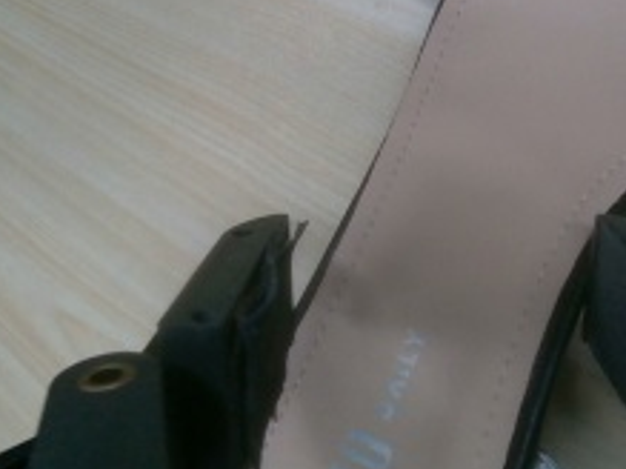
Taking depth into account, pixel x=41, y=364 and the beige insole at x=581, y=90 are 17.8 cm apart.
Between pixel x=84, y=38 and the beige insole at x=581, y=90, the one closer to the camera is the beige insole at x=581, y=90.
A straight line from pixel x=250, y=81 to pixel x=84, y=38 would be 7.1 cm long.
